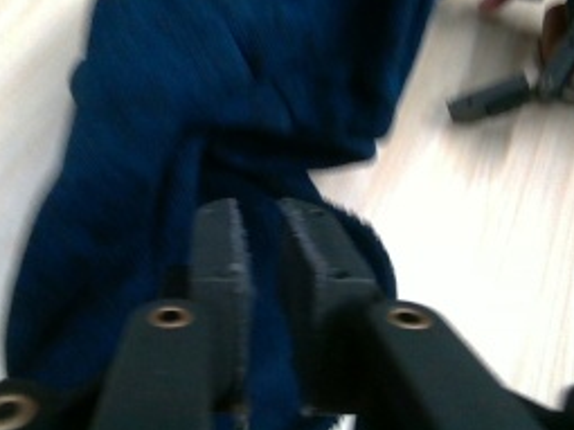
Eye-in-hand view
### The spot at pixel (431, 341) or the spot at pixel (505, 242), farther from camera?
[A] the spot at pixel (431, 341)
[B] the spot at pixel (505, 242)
B

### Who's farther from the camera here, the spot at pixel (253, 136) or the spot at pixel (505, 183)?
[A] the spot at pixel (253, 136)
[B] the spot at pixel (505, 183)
B

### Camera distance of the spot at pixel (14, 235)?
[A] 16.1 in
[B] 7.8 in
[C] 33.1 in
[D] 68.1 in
B

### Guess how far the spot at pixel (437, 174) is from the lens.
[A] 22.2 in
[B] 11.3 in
B

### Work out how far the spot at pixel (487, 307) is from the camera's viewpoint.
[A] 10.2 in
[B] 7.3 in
A

